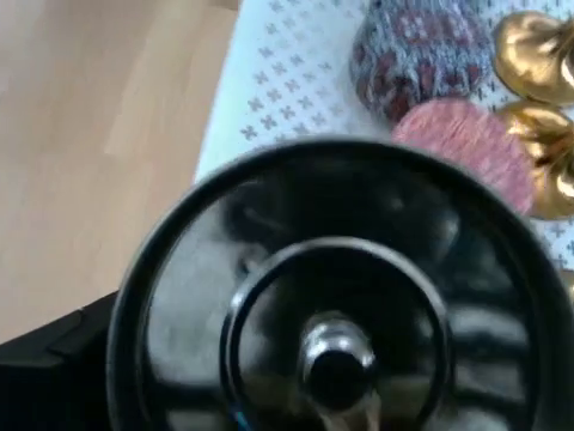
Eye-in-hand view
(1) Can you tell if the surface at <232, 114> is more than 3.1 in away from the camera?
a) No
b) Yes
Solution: b
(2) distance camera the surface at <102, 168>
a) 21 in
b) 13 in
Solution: b
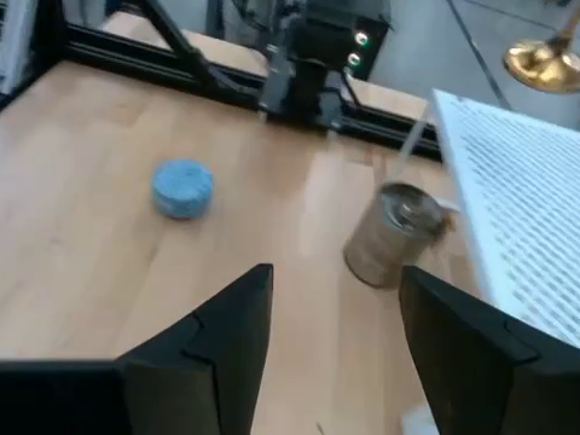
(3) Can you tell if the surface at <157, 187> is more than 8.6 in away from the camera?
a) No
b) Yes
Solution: b
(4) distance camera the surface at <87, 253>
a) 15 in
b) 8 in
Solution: a
